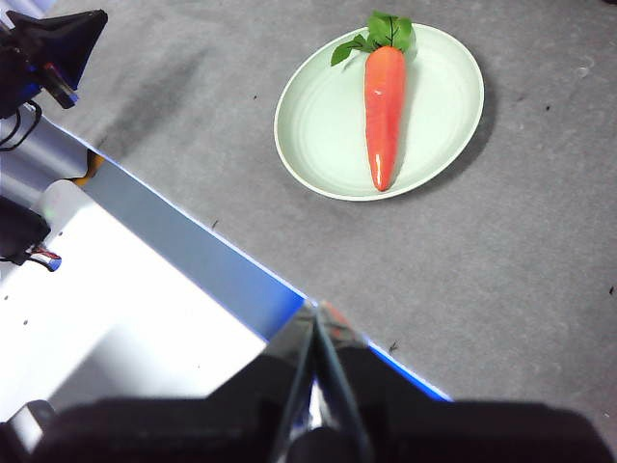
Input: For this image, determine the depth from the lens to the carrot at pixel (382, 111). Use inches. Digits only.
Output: 16
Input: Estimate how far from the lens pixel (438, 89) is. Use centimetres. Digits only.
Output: 42
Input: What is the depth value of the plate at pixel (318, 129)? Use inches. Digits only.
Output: 18
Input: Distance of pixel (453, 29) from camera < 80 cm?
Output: Yes.
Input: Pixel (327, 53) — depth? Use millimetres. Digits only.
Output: 465
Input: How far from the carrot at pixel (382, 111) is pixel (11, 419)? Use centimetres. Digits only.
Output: 44
